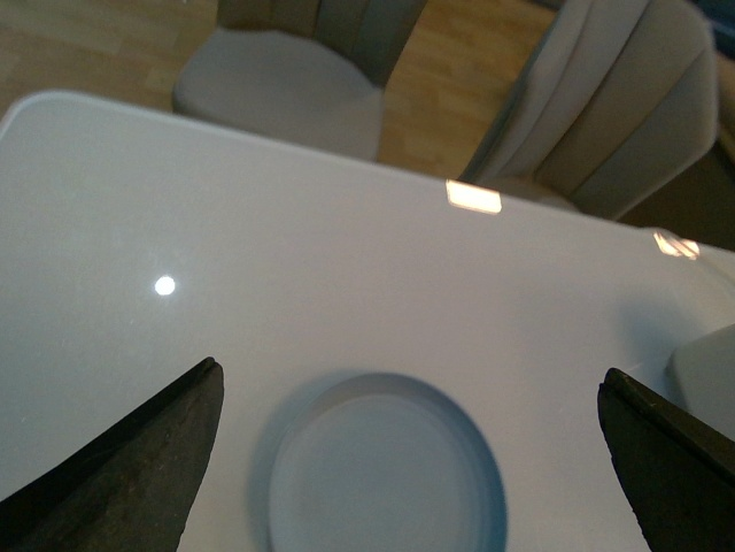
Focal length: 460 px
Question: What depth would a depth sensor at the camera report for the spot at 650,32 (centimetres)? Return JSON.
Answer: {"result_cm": 92.4}

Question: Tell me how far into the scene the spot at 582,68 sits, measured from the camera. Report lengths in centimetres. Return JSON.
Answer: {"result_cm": 94.7}

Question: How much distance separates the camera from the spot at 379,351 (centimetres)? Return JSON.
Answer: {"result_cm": 44.5}

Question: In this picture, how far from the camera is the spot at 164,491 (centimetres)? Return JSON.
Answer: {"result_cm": 7.8}

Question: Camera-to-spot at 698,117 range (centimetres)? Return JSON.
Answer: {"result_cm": 95.5}

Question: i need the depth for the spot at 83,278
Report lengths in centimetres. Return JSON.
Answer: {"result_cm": 39.1}

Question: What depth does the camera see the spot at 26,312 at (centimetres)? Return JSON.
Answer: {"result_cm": 36.2}

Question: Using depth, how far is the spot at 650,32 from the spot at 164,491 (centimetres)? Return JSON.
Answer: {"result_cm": 117.7}

